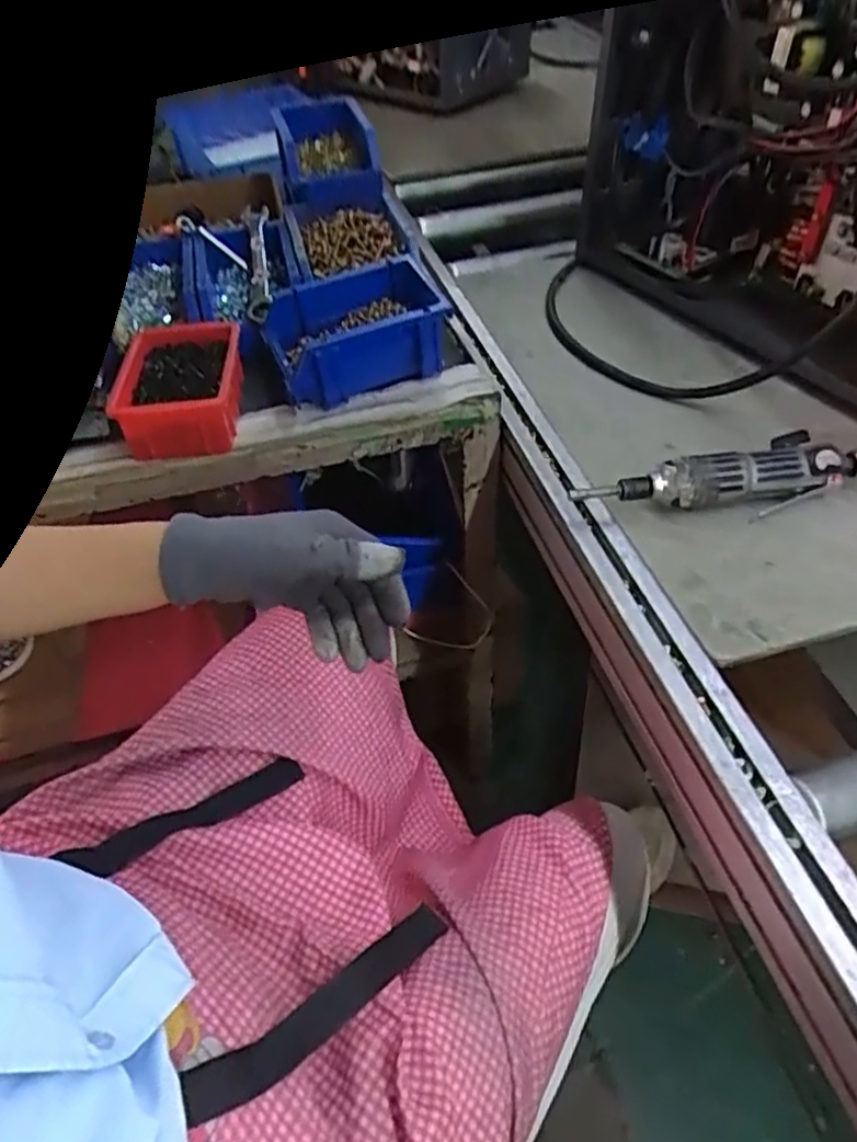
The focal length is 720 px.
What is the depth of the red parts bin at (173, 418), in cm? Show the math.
Opposite edges: (173, 324), (173, 458)
Real size: about 12.2 cm
Size in the image = 458 - 324 = 134 px
Distance from the camera = focal length * real size / size in the image = 720 * 12.2 / 134 = 65.6 cm
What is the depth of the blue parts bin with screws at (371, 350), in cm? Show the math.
Opposite edges: (273, 361), (449, 306)
Real size: about 17.6 cm
Size in the image = sqrt((449 - 273)^2 + (361 - 306)^2) = 184 px
Distance from the camera = focal length * real size / size in the image = 720 * 17.6 / 184 = 68.9 cm
